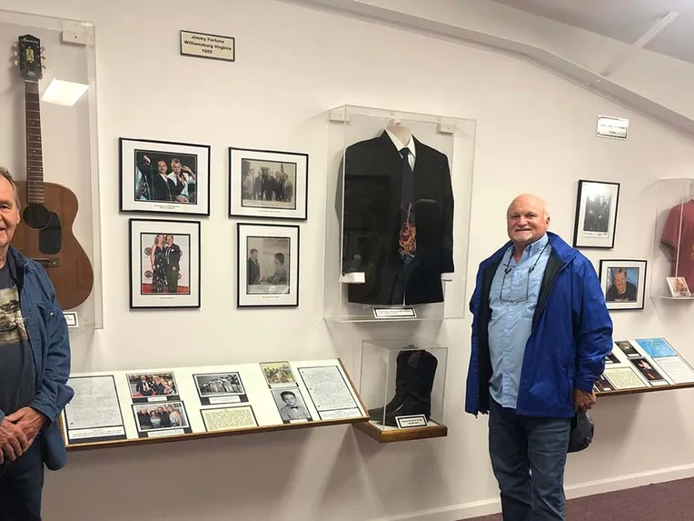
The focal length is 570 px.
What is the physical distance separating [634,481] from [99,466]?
3.17 meters

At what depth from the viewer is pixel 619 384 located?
3.21 m

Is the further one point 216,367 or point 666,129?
point 666,129

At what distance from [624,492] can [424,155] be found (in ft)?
8.16

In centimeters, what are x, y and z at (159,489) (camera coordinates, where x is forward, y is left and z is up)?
(256, 83, -102)

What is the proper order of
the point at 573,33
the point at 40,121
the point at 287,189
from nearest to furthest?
1. the point at 40,121
2. the point at 287,189
3. the point at 573,33

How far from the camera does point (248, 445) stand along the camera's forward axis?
106 inches

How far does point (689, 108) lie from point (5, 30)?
3752mm

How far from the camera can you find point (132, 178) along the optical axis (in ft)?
7.97

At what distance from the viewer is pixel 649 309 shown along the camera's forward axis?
12.0 ft

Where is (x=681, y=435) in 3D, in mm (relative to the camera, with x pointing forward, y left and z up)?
(3830, -2250, -1172)

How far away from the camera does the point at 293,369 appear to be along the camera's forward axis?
271 cm

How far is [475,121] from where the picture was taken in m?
3.02

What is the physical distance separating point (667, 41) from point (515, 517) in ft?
9.15

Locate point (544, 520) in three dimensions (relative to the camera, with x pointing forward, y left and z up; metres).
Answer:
(2.43, -0.84, -1.10)

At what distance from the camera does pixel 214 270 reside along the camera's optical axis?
2.61 m

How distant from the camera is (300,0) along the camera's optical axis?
2660 mm

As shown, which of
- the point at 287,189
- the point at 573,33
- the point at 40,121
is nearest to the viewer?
the point at 40,121

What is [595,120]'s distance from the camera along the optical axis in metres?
3.38

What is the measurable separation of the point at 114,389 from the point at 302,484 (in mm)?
1028

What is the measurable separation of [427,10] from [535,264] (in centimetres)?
137

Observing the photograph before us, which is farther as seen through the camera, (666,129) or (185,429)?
(666,129)

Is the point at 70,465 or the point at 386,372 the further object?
the point at 386,372
